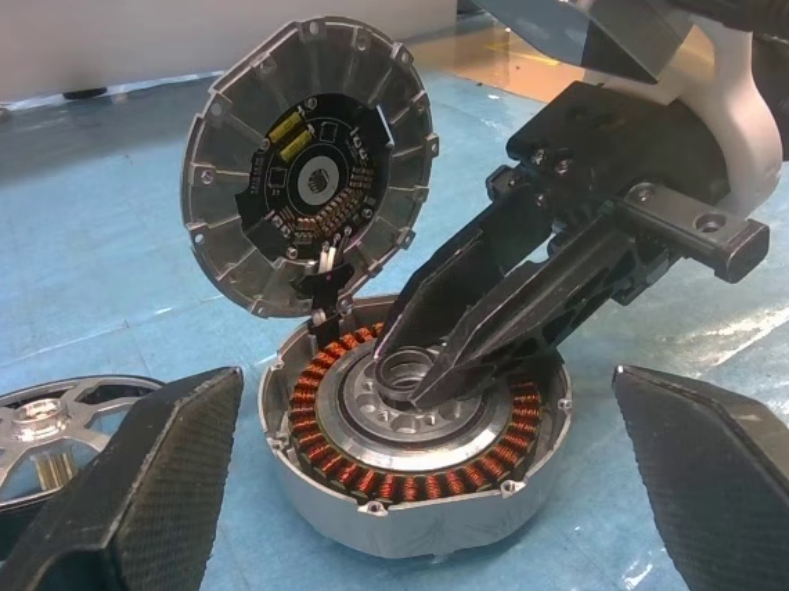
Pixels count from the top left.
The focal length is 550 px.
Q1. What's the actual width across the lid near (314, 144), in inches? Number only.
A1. 3.4

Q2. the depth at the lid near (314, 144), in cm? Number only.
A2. 16.3

